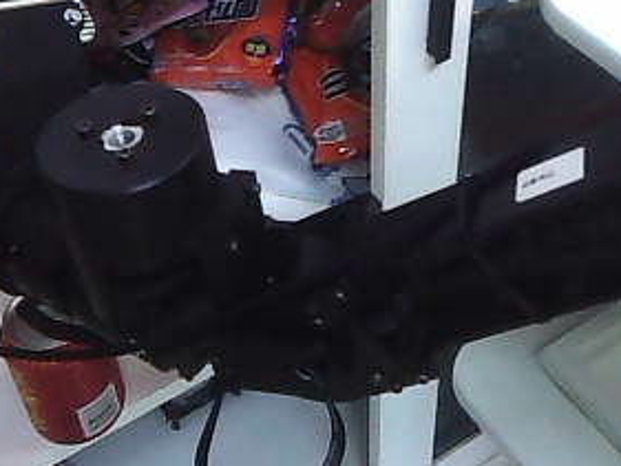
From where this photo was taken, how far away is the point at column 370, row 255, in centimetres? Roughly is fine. 38 centimetres
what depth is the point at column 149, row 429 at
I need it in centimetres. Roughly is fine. 119 centimetres
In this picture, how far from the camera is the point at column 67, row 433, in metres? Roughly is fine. 0.71 metres
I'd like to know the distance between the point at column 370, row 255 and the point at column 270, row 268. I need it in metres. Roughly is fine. 0.05 metres
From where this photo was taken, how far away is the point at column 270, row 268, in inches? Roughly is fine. 16 inches
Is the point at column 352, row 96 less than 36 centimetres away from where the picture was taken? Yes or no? No
